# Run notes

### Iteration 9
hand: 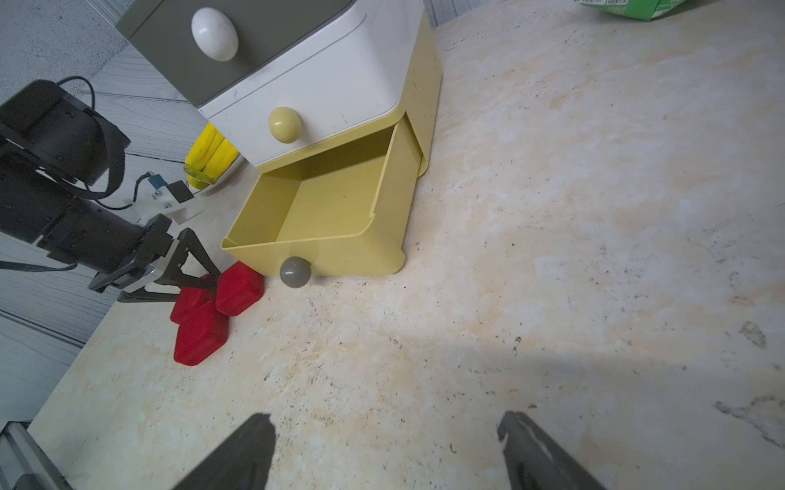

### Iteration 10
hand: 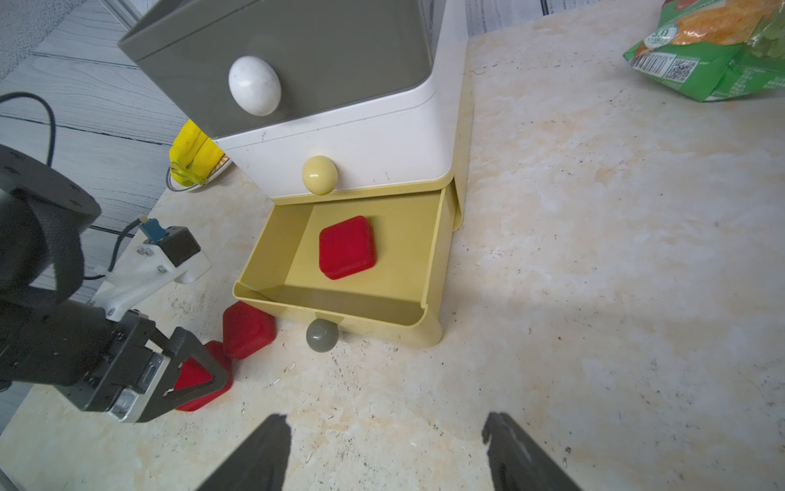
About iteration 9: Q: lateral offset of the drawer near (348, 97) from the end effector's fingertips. 3.6 centimeters to the left
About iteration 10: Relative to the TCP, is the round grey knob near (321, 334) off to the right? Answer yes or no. no
